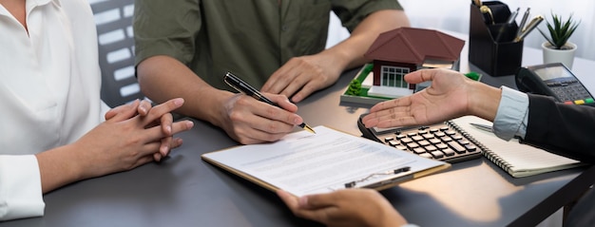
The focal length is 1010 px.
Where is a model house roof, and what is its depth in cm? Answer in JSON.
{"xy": [414, 46], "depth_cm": 164.3}
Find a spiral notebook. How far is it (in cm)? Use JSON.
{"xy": [511, 151], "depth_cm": 144.0}
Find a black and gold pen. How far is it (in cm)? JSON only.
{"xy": [254, 93], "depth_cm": 151.2}
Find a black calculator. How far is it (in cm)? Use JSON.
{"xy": [427, 141], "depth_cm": 145.0}
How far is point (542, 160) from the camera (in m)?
1.415
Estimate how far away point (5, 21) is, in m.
1.497
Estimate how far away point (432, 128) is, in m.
1.488
